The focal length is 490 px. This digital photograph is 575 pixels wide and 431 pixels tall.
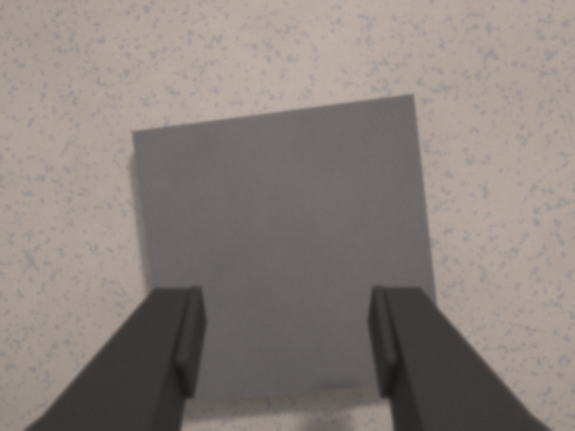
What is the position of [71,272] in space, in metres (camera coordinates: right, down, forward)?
(-0.055, 0.015, 0.124)

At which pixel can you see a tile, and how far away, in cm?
(287, 237), 11.4 cm

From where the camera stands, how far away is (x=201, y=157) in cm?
11.4

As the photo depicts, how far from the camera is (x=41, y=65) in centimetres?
12.2

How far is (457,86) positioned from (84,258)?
10.1 cm

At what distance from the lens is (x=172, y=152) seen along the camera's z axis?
0.114 meters

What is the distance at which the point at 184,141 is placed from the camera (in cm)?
11.4

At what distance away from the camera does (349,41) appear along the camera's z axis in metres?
0.117

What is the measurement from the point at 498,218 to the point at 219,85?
75 millimetres

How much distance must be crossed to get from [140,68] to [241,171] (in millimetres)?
37

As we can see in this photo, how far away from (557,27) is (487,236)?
0.169ft

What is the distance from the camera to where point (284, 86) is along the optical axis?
0.118 meters

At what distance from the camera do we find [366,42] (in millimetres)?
117

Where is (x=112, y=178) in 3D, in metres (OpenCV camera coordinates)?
(-0.044, -0.009, 0.122)

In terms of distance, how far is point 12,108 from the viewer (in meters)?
0.123
